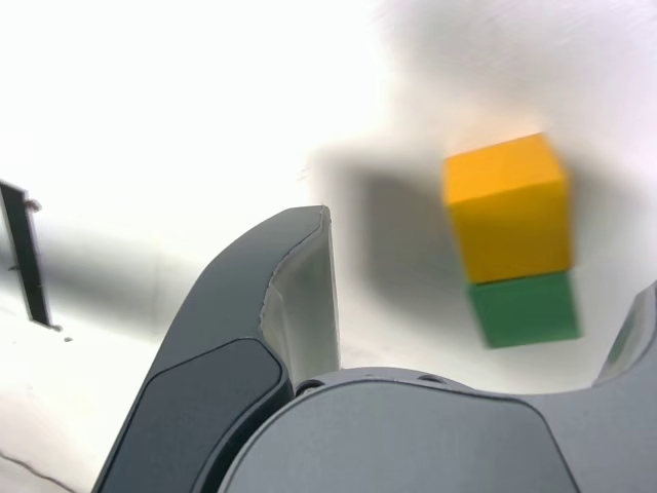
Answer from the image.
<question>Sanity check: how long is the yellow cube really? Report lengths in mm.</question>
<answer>~54 millimetres</answer>
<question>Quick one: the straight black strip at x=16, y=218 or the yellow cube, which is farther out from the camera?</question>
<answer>the straight black strip</answer>
